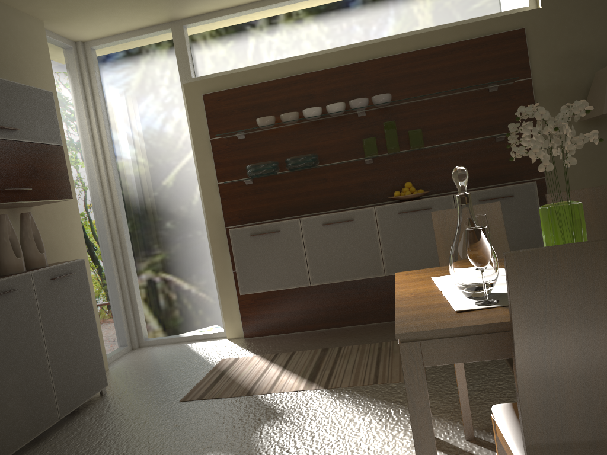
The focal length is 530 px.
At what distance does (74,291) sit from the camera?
370 centimetres

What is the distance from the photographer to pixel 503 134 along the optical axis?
407cm

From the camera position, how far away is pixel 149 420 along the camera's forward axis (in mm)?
3230

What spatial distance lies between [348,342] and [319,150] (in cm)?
165

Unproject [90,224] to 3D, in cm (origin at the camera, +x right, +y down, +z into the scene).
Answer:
(-195, -2, 480)

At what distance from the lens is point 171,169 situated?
5.00m

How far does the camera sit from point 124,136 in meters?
5.05

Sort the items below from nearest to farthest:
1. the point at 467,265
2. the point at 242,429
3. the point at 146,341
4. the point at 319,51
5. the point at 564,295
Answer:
the point at 564,295, the point at 467,265, the point at 242,429, the point at 319,51, the point at 146,341

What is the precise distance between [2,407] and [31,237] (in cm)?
113

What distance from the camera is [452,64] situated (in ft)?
14.2

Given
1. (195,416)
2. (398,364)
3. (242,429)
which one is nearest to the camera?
(242,429)

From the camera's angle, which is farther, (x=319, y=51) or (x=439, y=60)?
(x=319, y=51)

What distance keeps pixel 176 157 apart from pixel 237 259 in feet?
4.14

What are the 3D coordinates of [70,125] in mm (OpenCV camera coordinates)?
(-2095, -921, 4734)

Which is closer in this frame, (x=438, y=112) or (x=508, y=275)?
(x=508, y=275)

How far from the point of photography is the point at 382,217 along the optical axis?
4.20 m

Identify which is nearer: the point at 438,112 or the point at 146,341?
the point at 438,112

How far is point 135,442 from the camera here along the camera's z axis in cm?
295

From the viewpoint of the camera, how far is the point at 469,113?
434 cm

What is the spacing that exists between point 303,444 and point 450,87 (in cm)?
309

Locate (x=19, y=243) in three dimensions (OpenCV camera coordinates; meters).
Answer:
(-1.84, 0.11, 3.41)

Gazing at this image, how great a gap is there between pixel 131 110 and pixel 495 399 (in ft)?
13.2

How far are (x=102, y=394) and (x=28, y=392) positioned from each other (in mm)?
808
